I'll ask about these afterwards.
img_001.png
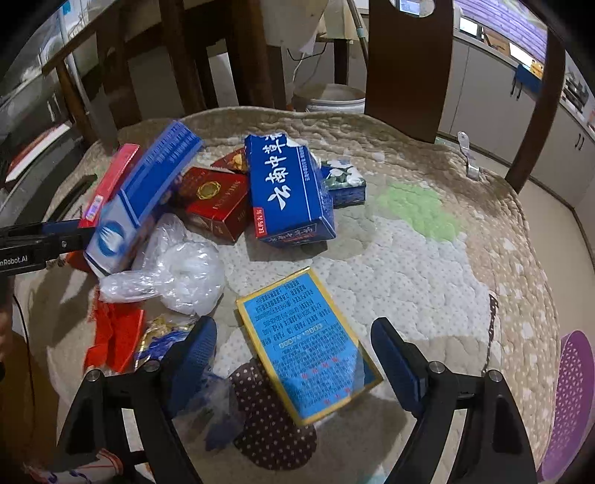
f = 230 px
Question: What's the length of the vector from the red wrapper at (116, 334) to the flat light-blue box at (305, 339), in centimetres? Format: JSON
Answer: {"value_cm": 13.1}

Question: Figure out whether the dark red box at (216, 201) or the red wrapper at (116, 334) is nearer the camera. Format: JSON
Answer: {"value": "red wrapper"}

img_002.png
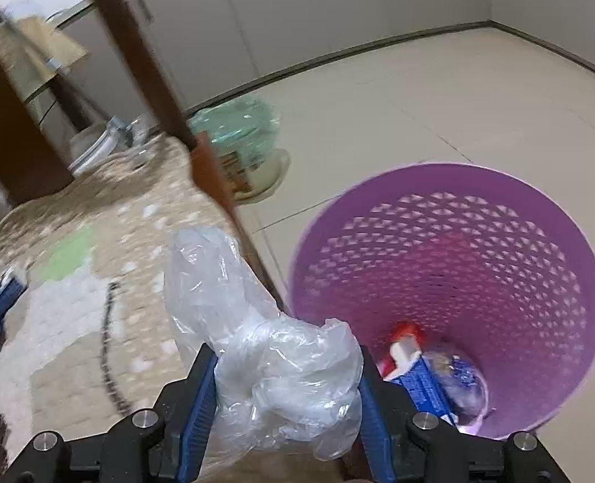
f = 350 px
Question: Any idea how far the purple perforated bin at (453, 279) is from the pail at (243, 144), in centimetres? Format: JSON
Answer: {"value_cm": 66.3}

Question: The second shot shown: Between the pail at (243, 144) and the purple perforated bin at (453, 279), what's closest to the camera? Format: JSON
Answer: {"value": "purple perforated bin"}

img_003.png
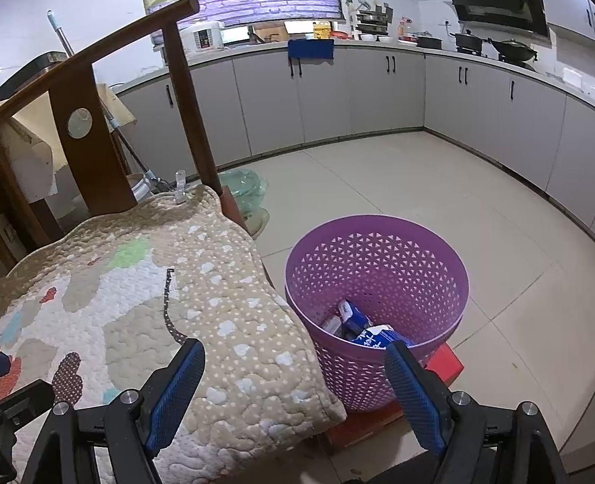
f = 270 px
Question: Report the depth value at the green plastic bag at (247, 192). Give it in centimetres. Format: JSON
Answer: {"value_cm": 95.1}

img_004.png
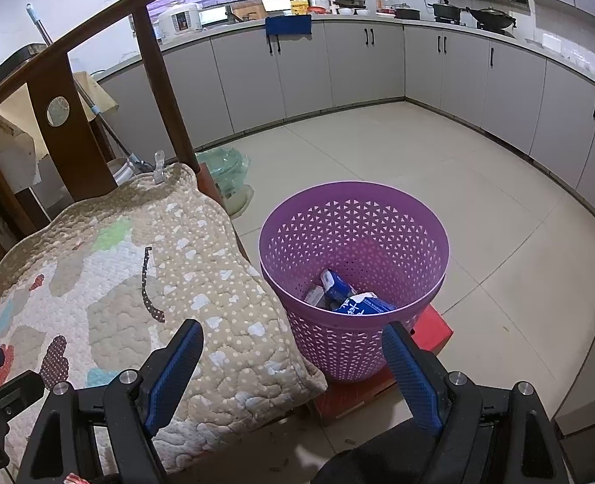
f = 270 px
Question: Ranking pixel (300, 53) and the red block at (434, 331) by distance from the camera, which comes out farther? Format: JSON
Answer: {"value": "pixel (300, 53)"}

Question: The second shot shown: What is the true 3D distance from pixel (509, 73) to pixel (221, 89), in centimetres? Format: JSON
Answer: {"value_cm": 130.5}

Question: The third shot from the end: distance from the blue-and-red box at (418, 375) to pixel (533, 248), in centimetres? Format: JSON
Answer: {"value_cm": 16.6}

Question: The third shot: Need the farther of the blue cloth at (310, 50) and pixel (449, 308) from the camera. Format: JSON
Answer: {"value": "blue cloth at (310, 50)"}

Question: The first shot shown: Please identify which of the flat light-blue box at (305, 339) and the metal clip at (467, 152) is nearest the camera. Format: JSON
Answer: {"value": "flat light-blue box"}

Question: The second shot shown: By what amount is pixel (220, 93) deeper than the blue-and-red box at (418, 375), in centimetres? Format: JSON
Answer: {"value_cm": 118.8}

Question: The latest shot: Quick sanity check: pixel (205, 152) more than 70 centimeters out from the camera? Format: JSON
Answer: {"value": true}

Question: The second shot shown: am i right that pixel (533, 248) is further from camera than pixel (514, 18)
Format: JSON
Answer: {"value": false}

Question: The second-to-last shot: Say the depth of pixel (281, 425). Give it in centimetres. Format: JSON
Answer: {"value_cm": 17.0}

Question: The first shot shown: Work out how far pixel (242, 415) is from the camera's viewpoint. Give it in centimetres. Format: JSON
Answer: {"value_cm": 10.8}

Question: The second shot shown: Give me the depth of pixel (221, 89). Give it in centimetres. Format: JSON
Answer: {"value_cm": 149.0}

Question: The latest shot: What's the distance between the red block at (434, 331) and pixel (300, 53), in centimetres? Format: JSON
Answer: {"value_cm": 170.8}

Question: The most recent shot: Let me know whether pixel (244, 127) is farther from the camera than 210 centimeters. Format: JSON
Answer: {"value": false}

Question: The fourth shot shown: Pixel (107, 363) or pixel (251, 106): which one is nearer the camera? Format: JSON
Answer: {"value": "pixel (107, 363)"}

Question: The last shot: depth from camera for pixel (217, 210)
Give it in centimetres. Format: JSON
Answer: {"value_cm": 30.2}

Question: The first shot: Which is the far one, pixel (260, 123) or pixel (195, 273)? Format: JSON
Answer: {"value": "pixel (260, 123)"}

